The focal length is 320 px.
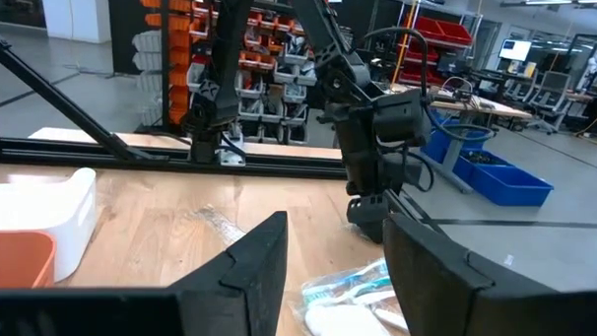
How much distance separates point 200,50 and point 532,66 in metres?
4.91

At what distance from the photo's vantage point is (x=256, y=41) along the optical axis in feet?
6.88

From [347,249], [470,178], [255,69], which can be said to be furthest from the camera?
[470,178]

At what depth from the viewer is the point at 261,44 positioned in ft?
6.92

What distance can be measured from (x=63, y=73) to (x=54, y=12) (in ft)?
3.78

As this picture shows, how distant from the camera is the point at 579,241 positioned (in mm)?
2270

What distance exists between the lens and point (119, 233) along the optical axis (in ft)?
1.45

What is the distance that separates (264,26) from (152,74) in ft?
3.36

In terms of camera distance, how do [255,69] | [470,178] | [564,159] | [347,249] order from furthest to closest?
[564,159]
[470,178]
[255,69]
[347,249]

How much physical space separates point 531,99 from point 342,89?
576.8cm

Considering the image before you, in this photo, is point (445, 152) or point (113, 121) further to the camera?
point (445, 152)

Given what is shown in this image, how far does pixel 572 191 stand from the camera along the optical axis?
315.1 centimetres

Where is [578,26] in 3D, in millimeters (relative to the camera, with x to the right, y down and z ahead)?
(3976, -2012, 4413)

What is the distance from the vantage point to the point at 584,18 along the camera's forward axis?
14.329 feet

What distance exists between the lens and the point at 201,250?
0.43 m

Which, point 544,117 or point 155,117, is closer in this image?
point 155,117

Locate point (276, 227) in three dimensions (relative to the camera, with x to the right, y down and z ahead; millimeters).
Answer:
(-6, 17, 90)

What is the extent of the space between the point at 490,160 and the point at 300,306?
3.28 meters

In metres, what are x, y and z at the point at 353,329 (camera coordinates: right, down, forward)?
(0.056, 0.166, 0.325)

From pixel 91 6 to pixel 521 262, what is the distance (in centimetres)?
517.4

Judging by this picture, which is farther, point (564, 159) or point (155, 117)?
point (564, 159)

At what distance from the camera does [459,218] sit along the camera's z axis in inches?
92.10

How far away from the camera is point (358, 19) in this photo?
13.620 ft
